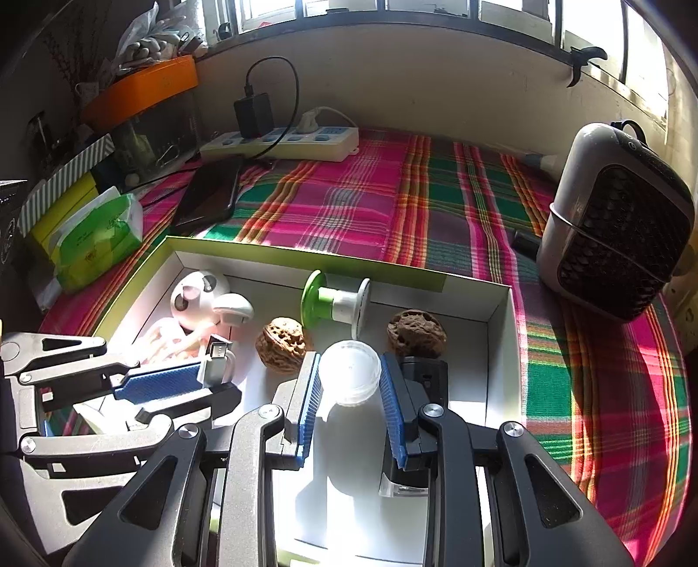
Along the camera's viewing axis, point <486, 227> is 212 millimetres out.
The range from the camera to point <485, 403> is 120 millimetres.
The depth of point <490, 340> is 137 millimetres.
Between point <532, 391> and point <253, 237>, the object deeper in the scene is point <253, 237>.
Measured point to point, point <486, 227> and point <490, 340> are 121 millimetres apart.
